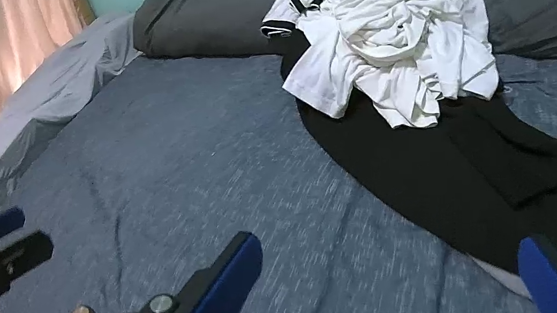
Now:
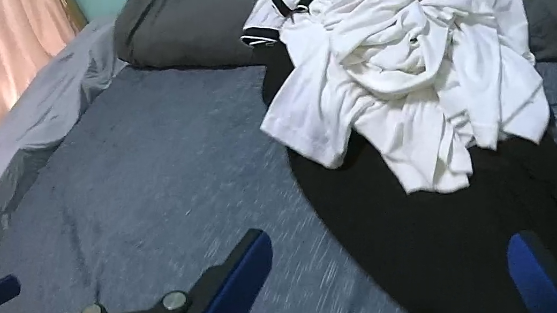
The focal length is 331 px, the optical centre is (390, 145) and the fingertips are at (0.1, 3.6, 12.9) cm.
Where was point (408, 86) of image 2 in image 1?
[395, 54]
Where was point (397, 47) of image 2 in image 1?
[388, 30]
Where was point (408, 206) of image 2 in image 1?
[393, 136]
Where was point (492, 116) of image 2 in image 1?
[454, 78]
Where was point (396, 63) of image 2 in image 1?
[387, 40]
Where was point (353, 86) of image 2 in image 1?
[355, 58]
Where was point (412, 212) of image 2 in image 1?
[396, 140]
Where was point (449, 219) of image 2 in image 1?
[422, 144]
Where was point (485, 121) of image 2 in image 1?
[448, 81]
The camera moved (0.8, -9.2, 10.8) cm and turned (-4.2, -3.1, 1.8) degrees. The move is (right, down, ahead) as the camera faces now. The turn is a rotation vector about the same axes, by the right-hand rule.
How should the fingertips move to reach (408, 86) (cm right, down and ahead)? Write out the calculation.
In image 1: (395, 54)
Lens distortion: small
Without the rotation = (395, 54) rotated by (4.2, 3.1, -1.8) degrees = (410, 27)
Shift in y = 27 - 86 = -59 px
Pixels from centre = 27 - 145 = -118 px
Depth = (focal length × move down - pixels from centre × move ahead) / shift = (331 × (-9.2) - (-118) × 10.8) / (-59) = (-3045.2 - (-1274.4)) / (-59) = -1770.8 / (-59) = 30.0 cm
Right of the camera = (x - centre x) × depth / focal length = (408 - 390) × 30.0 / 331 = 1.6 cm
Down from the camera = (y - centre y) × depth / focal length = (86 - 145) × 30.0 / 331 = -5.3 cm
Offset = (right, down, depth) - fingertips = (1.6, -5.3, 30.0) - (0.1, 3.6, 12.9) = (1.5, -8.9, 17.1) cm
Is that point where the fingertips would close? no
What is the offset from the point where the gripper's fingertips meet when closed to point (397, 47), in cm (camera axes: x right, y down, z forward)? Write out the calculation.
In image 1: (388, 30)
Lens distortion: too large to triangulate
Depth ≈ 30.7 cm
Right of the camera ≈ 0.6 cm
Down from the camera ≈ -9.4 cm
Offset = (right, down, depth) - fingertips = (0.6, -9.4, 30.7) - (0.1, 3.6, 12.9) = (0.5, -13.0, 17.8) cm
Is that point where the fingertips would close? no
